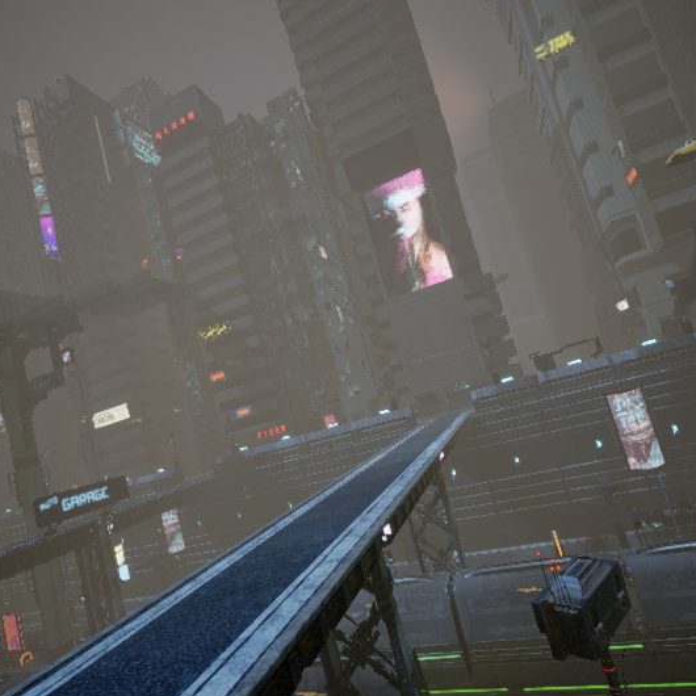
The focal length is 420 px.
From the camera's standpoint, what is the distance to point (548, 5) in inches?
2230

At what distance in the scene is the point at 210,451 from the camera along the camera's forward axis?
62.8 m

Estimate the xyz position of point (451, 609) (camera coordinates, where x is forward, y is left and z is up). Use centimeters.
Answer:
(2140, -541, -1382)

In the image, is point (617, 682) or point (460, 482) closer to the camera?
point (617, 682)

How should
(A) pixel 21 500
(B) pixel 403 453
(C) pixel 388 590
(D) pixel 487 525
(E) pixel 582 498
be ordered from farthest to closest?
(A) pixel 21 500, (D) pixel 487 525, (E) pixel 582 498, (B) pixel 403 453, (C) pixel 388 590

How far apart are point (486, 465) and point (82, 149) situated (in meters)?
83.2

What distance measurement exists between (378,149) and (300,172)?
38.5ft

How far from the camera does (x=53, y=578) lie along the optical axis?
39671mm

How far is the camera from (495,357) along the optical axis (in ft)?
167

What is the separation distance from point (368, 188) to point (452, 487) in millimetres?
37785

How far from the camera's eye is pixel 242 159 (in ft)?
208

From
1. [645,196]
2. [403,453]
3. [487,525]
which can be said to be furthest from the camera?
[645,196]

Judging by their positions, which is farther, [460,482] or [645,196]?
[645,196]

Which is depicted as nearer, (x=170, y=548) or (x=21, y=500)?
(x=21, y=500)

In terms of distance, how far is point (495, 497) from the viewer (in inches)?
1455

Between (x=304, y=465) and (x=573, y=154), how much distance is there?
55.8 meters

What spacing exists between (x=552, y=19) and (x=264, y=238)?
4753cm

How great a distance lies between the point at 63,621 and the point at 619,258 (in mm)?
75194

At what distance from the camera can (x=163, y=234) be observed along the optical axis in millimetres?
66058

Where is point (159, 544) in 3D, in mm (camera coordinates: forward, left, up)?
(49578, 22687, -23750)

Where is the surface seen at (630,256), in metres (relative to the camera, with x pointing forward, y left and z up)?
(51.56, -34.44, 10.95)

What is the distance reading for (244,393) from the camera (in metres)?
57.8

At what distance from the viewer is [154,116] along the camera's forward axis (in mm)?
65849
